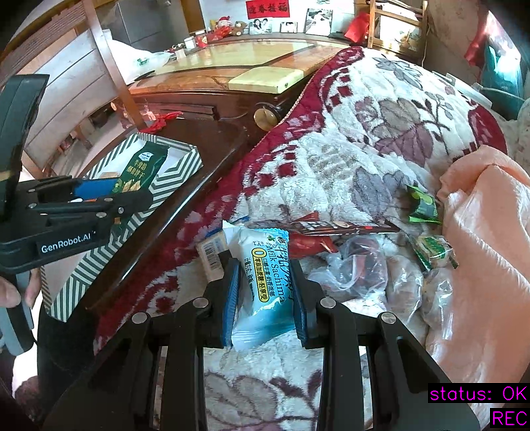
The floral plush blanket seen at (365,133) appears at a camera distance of 33.1 cm.
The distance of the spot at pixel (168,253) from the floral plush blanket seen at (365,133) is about 39.0 cm.
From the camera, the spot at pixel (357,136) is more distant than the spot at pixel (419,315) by 16.7 cm.
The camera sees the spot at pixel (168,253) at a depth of 24.3 cm.
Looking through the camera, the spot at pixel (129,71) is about 76.9 cm away.
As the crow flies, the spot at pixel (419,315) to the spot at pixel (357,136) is 30.9 cm.
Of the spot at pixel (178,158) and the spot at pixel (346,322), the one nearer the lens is the spot at pixel (346,322).
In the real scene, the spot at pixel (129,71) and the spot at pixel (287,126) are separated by 115.2 cm, point to point.
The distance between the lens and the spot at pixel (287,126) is 36.2 cm.
